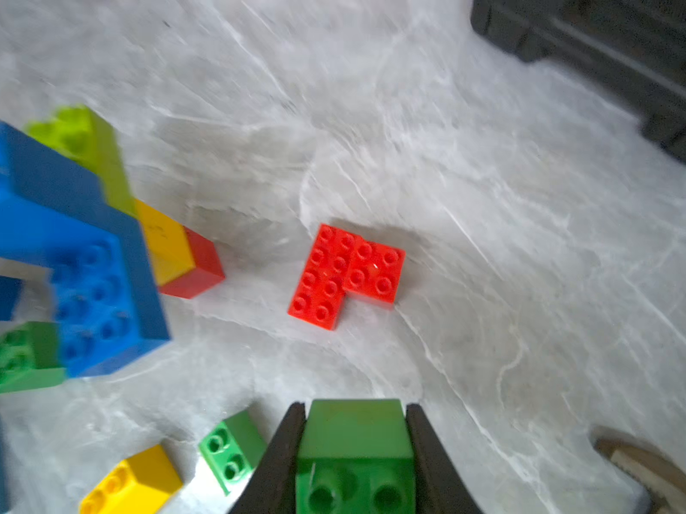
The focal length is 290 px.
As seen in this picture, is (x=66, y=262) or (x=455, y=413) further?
(x=455, y=413)

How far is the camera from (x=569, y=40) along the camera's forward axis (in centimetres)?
19.8

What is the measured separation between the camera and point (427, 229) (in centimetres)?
21.4

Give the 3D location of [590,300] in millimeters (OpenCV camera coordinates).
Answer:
(165, 27, 186)

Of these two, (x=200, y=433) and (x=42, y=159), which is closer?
(x=42, y=159)

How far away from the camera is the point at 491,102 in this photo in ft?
0.764

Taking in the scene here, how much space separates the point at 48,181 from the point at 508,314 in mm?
245

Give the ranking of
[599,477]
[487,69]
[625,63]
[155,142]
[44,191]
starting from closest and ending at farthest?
[44,191] → [599,477] → [625,63] → [487,69] → [155,142]

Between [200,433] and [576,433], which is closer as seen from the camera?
[576,433]

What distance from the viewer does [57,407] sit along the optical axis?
22.0 centimetres

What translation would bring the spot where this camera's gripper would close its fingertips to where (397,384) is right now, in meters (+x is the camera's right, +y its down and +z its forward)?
(0.032, 0.028, 0.095)

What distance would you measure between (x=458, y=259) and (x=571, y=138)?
0.419 ft

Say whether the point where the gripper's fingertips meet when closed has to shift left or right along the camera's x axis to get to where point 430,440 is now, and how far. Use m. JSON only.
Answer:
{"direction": "right", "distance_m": 0.018}

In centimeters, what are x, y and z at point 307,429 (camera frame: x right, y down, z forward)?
(-1.0, 4.7, 8.6)

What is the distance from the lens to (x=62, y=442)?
213 millimetres

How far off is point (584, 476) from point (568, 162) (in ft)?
0.639

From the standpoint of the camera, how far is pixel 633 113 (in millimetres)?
213

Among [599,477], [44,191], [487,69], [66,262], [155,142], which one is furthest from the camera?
[155,142]

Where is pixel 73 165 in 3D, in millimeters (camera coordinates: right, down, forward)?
(-117, -37, 131)

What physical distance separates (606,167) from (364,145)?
0.182 meters

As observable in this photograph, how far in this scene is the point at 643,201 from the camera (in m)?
0.197

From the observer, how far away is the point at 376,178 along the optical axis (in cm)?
23.0

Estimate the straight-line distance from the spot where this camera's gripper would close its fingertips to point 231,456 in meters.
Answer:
0.112

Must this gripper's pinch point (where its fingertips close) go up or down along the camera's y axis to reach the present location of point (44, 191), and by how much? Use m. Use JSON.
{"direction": "up", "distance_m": 0.073}

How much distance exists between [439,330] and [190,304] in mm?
184

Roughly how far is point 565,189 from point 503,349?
4.76 inches

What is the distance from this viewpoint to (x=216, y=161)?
0.836 ft
